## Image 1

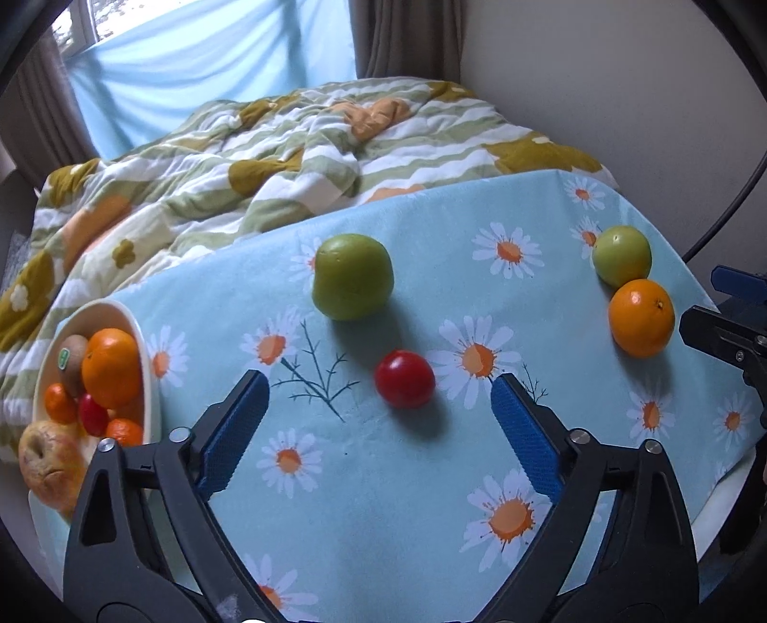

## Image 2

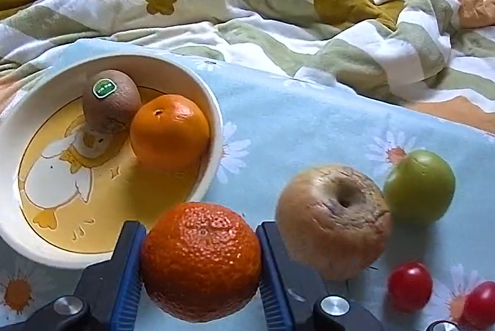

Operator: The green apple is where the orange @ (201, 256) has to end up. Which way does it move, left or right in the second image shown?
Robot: right
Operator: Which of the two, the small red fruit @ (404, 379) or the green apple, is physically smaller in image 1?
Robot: the small red fruit
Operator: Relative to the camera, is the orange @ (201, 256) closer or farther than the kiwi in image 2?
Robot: closer
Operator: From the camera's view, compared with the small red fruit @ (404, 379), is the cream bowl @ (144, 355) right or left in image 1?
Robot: left
